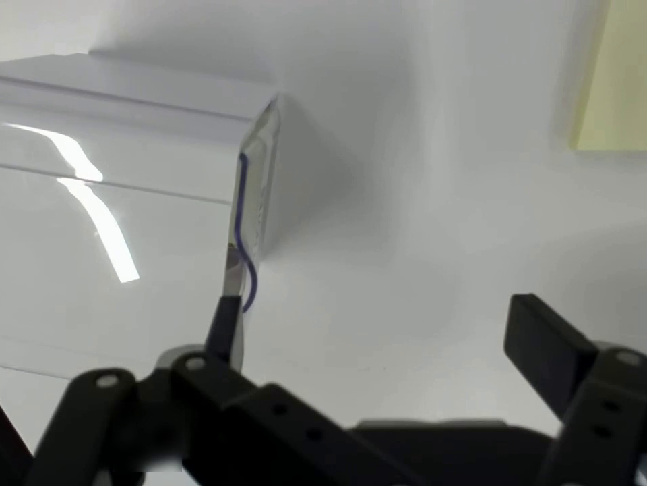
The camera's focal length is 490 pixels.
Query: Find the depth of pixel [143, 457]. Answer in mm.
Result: 109
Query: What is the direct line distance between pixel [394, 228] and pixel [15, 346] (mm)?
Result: 210
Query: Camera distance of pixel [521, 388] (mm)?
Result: 354
